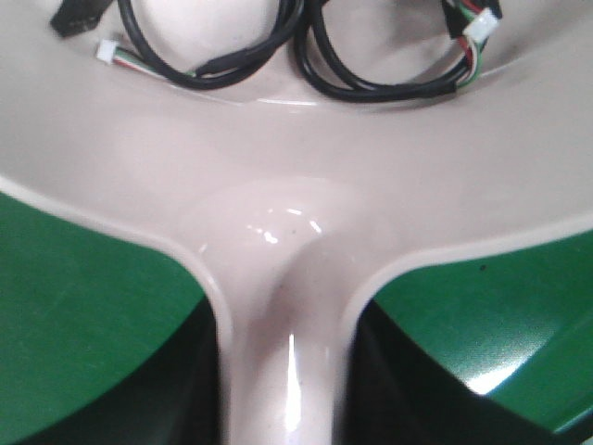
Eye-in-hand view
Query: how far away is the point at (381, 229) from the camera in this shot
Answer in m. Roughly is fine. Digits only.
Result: 0.11
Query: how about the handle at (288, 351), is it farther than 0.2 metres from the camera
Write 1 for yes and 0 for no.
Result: 0
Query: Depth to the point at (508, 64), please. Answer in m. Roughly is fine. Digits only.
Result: 0.13
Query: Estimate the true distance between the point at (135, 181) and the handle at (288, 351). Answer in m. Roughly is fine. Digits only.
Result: 0.05
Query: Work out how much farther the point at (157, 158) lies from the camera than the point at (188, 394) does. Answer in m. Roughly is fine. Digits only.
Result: 0.04
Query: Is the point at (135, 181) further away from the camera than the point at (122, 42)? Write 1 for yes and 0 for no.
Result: 0
